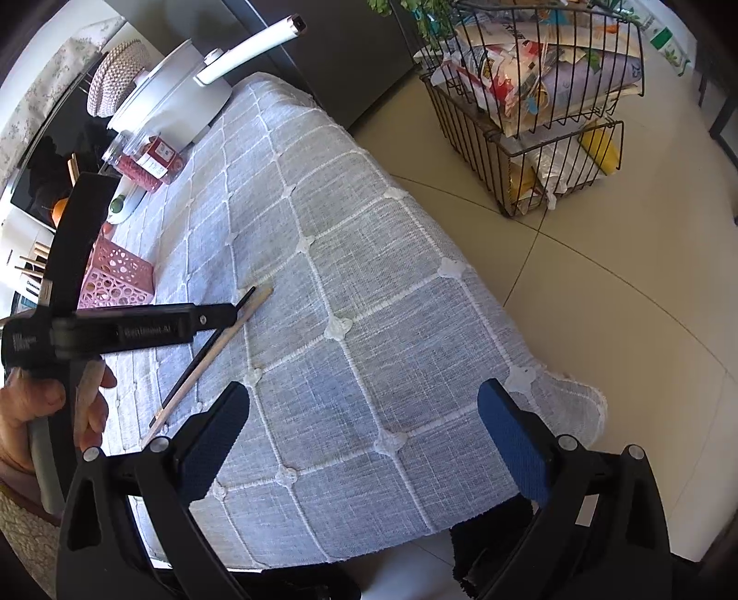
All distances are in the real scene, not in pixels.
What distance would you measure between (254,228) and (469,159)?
439mm

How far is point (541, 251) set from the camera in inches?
17.30

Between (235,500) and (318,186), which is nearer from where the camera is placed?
(235,500)

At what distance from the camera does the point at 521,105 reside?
0.721 feet

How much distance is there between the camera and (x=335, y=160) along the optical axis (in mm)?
221

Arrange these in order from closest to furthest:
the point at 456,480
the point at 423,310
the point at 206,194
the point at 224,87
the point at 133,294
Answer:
the point at 456,480, the point at 423,310, the point at 133,294, the point at 206,194, the point at 224,87

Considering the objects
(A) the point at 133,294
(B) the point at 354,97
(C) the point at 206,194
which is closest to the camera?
(A) the point at 133,294

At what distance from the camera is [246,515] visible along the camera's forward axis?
5.86 inches

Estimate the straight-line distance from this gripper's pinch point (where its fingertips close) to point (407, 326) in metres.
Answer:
0.041

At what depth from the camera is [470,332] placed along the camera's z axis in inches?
5.45

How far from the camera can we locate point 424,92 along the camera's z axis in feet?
2.189

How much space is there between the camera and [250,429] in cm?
16.9

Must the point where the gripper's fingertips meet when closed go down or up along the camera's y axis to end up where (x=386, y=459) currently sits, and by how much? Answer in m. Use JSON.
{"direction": "down", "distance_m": 0.044}

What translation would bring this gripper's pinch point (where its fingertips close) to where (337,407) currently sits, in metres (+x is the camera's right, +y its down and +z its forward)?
(-0.016, 0.021, 0.023)

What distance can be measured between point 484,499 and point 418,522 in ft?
0.119

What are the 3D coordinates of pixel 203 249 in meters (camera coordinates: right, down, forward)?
(-0.171, -0.060, 0.265)

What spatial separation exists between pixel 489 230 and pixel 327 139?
14.56 inches

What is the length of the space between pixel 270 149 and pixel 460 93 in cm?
28.6

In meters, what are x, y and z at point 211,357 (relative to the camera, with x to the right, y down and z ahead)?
(-0.123, 0.042, 0.203)

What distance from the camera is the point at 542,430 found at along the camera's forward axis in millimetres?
67

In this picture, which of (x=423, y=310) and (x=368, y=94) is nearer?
(x=423, y=310)

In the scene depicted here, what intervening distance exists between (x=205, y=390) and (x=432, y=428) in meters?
0.176

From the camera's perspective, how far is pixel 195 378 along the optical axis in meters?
0.206

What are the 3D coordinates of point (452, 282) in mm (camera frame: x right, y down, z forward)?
(48, -12, 150)

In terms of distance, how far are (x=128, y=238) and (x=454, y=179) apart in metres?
0.686

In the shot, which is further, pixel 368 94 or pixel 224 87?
pixel 368 94

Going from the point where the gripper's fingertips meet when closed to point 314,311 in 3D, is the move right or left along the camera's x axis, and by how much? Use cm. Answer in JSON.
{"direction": "left", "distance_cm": 3.2}
